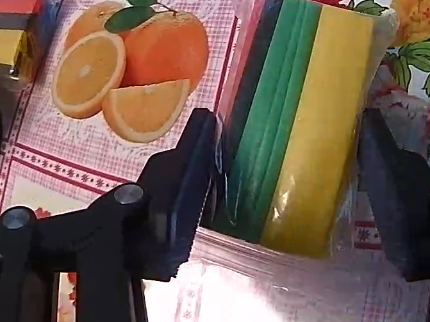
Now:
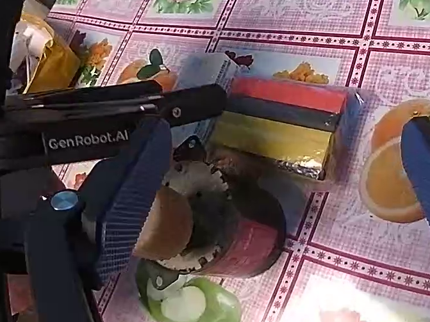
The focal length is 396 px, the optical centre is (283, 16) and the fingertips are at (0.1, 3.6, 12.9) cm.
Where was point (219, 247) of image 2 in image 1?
out of view
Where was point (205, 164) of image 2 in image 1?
out of view
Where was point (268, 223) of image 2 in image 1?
out of view
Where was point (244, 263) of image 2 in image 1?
out of view
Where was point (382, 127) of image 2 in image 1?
[73, 29]
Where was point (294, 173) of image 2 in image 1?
[1, 74]
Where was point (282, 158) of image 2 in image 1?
out of view
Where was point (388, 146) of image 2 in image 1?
[76, 47]
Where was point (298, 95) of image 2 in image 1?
[10, 3]
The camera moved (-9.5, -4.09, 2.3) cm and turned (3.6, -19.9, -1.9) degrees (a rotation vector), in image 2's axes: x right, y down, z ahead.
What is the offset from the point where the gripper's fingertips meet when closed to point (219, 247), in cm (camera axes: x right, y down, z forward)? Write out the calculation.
Same point in image 1: out of view, so can't triangulate
Depth ≈ 14.7 cm
Right of the camera ≈ -2.7 cm
Down from the camera ≈ 9.9 cm
Offset = (right, down, depth) - fingertips = (-2.7, 9.9, 14.7) - (0.1, 3.6, 12.9) = (-2.8, 6.3, 1.8) cm
Between the fingers? no
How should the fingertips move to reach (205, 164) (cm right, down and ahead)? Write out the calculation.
Same point in image 1: out of view, so can't triangulate
Depth ≈ 17.5 cm
Right of the camera ≈ -3.7 cm
Down from the camera ≈ 7.0 cm
Offset = (right, down, depth) - fingertips = (-3.7, 7.0, 17.5) - (0.1, 3.6, 12.9) = (-3.8, 3.4, 4.6) cm
Between the fingers? no
